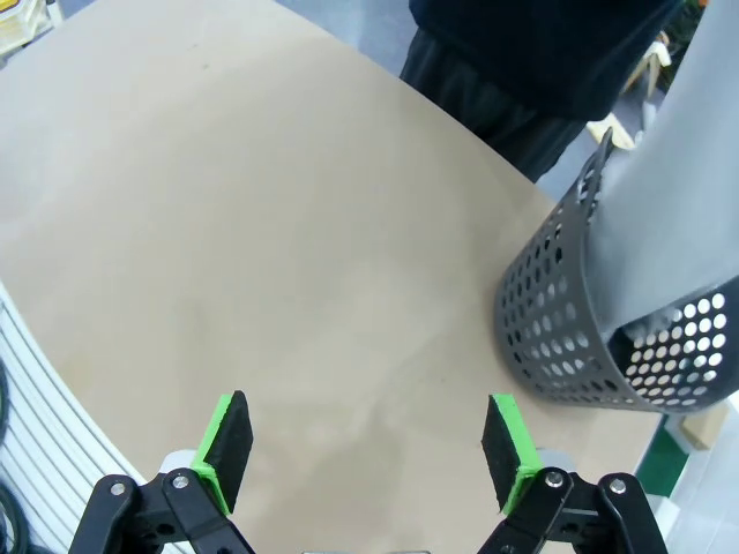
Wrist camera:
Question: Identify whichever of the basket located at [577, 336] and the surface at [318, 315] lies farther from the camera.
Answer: The surface at [318, 315]

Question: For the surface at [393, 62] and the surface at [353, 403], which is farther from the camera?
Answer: The surface at [393, 62]

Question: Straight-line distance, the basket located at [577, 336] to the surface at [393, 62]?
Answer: About 1817 mm

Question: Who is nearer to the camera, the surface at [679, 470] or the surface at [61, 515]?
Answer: The surface at [61, 515]

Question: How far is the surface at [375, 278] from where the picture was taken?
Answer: About 451 mm

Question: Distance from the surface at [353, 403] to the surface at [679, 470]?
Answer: About 1479 mm

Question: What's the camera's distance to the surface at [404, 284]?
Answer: About 455 mm

